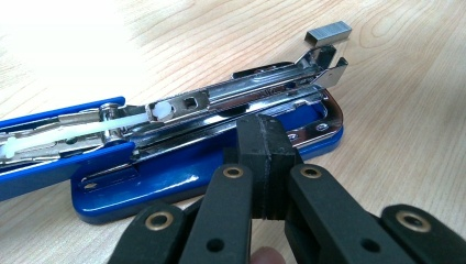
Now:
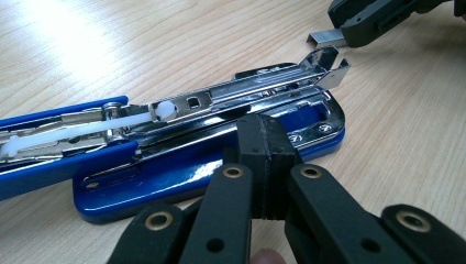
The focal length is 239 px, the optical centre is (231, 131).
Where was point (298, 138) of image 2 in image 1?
[296, 136]
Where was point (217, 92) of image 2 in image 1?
[214, 92]
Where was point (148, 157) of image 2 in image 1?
[146, 157]
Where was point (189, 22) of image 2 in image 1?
[187, 22]
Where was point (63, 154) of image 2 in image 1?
[60, 155]
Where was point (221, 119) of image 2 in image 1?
[218, 119]
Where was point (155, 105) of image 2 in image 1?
[152, 105]
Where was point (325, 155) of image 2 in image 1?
[324, 154]
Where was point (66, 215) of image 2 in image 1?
[65, 215]
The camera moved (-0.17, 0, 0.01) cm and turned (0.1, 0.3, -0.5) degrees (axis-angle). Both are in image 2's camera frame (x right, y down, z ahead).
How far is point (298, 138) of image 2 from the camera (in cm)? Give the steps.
Same point in image 1: (296, 136)
Lens distortion: small
With the camera's turn undone = (296, 136) rotated by (-0.1, -0.3, 0.5) degrees = (295, 137)
Shift in x = 295 - 298 = -3 px, too small to triangulate
Estimated depth ≈ 11.4 cm
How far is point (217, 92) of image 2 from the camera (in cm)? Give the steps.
Same point in image 1: (214, 92)
Lens distortion: small
With the camera's turn undone = (214, 92) rotated by (-0.1, -0.3, 0.5) degrees = (213, 92)
Shift in x = 213 - 217 = -4 px, too small to triangulate
Estimated depth ≈ 10.4 cm
